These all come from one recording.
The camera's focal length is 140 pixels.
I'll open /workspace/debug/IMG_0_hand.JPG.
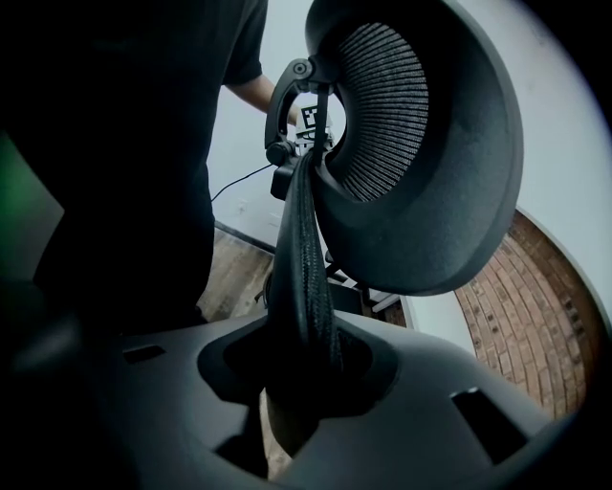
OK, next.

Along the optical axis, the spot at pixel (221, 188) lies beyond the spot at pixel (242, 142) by 21.5 cm.
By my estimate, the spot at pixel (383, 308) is 126.7 cm from the camera.
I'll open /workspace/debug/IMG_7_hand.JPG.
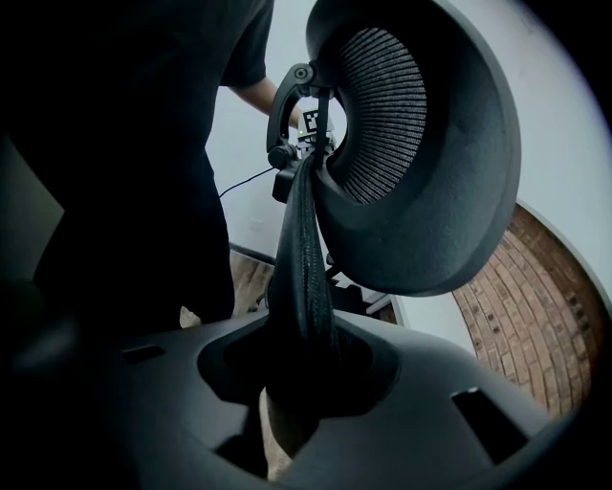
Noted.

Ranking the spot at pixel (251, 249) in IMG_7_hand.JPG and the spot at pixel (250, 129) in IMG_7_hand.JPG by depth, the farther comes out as the spot at pixel (251, 249) in IMG_7_hand.JPG.
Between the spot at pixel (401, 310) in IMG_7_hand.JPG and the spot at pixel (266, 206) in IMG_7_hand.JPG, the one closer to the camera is the spot at pixel (401, 310) in IMG_7_hand.JPG.
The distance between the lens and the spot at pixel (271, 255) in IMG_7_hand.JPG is 121.0 cm.
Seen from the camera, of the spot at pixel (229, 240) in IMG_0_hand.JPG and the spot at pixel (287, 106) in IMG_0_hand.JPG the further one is the spot at pixel (229, 240) in IMG_0_hand.JPG.
